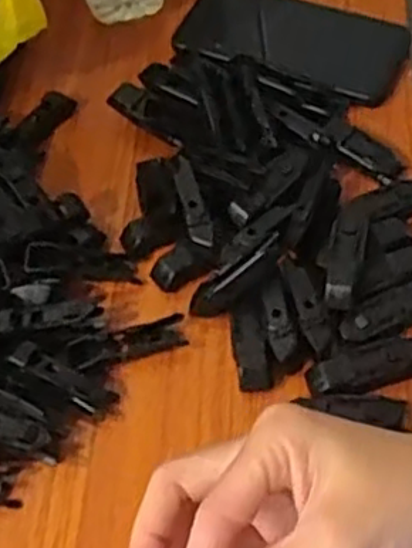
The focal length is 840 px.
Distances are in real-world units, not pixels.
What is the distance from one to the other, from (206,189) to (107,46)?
0.720 feet

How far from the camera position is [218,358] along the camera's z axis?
494mm

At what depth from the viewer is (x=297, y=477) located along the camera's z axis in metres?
0.289

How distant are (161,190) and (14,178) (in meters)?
0.096

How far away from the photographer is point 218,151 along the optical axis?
524 mm

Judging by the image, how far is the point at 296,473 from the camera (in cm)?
28.9

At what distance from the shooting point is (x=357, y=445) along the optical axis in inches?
11.53

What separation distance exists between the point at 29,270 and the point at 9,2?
17.2cm

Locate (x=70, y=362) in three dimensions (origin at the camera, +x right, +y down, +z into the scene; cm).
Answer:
(-7.5, 4.9, 48.5)

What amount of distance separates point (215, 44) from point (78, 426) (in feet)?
0.971

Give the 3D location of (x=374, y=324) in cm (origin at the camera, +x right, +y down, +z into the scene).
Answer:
(9.4, 2.8, 46.6)

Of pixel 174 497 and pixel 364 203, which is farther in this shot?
pixel 364 203

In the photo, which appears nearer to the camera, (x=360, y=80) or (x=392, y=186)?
(x=392, y=186)

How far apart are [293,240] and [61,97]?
0.718ft

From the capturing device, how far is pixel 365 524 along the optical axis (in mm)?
274

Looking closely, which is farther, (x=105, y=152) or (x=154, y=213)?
(x=105, y=152)

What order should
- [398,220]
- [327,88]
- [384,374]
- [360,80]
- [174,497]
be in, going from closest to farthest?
1. [174,497]
2. [384,374]
3. [398,220]
4. [327,88]
5. [360,80]

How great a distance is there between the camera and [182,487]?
31.1 cm

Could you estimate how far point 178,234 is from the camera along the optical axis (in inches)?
20.30

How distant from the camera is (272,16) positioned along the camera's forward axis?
0.632 meters

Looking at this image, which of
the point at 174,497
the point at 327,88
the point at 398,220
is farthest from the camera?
the point at 327,88

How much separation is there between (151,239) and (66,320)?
0.074 m

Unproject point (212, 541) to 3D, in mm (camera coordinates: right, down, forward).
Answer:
(3, 86, 279)
